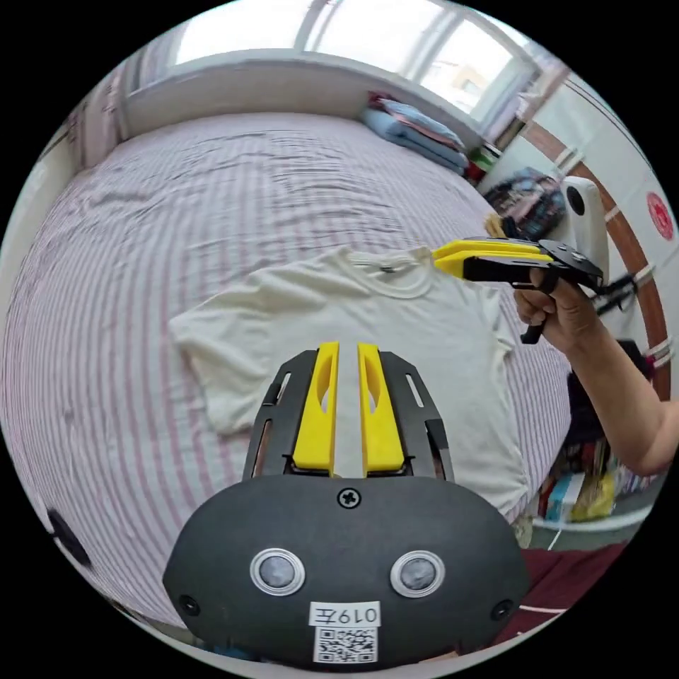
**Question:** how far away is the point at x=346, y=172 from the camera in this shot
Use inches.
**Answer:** It's roughly 19.8 in from the lens.

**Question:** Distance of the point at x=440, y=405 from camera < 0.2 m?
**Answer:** no

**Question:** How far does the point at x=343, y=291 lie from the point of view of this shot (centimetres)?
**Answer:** Looks like 36.0 cm.

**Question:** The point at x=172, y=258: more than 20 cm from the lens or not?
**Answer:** yes

